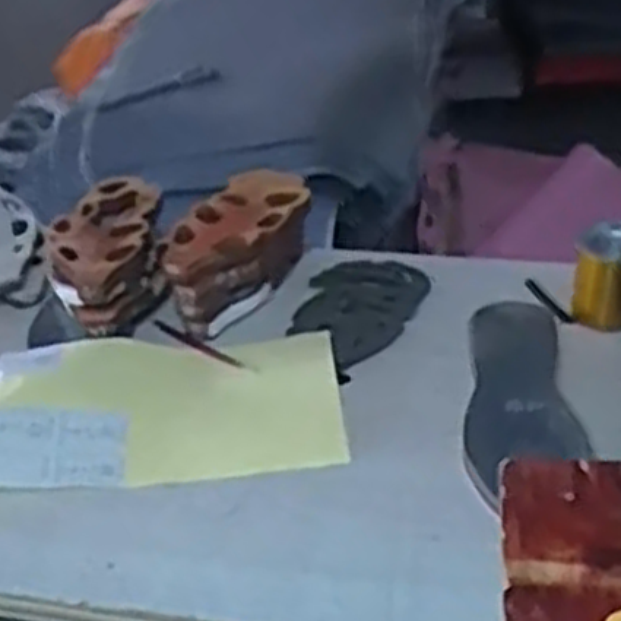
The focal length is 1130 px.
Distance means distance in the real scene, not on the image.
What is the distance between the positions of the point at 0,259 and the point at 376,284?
1.380 ft

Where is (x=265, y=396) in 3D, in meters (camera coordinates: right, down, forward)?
(-0.044, 0.083, 1.086)

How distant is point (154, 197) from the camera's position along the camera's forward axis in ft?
4.067

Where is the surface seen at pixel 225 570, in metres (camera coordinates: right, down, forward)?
(-0.071, 0.219, 0.933)

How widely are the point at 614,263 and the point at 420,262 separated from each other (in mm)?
239

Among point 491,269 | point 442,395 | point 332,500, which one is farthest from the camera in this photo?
point 491,269

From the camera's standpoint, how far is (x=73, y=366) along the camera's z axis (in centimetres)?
114.2

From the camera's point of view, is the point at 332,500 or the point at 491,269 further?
the point at 491,269

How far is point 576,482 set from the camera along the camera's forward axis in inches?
31.91

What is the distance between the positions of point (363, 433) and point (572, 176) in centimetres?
133.8

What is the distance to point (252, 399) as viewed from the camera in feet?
3.556

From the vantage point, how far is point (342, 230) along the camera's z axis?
5.917 ft

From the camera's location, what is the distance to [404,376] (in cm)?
113.7

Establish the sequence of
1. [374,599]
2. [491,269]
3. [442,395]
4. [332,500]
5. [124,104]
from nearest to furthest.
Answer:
[374,599] → [332,500] → [442,395] → [491,269] → [124,104]

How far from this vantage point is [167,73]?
1.943 m

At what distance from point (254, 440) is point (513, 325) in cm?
28.0

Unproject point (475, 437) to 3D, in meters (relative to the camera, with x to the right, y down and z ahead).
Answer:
(0.152, 0.117, 1.037)

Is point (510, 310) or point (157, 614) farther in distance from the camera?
point (510, 310)

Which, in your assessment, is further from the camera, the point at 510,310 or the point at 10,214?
the point at 10,214

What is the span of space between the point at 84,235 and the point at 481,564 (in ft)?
1.763

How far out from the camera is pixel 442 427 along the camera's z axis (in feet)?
3.507

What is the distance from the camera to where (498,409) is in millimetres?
1037

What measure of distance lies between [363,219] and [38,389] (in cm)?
81.1
